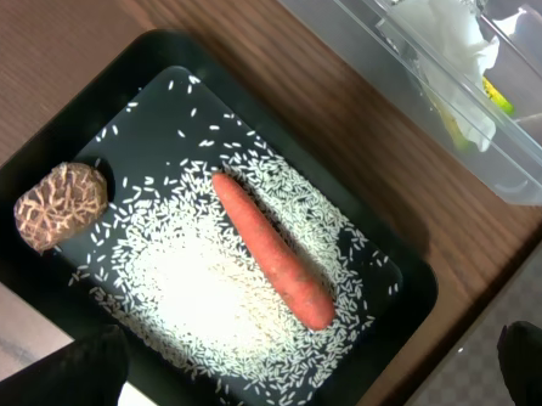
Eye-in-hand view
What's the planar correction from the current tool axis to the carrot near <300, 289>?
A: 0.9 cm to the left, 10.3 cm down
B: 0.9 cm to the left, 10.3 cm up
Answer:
A
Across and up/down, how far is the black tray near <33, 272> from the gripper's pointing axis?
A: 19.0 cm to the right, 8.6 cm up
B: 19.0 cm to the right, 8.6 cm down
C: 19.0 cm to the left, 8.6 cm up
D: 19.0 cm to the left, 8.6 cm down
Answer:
D
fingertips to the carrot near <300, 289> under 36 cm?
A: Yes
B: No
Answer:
A
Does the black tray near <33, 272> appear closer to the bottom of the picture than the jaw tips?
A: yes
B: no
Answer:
B
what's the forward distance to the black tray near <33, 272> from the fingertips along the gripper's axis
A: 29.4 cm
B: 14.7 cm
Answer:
B
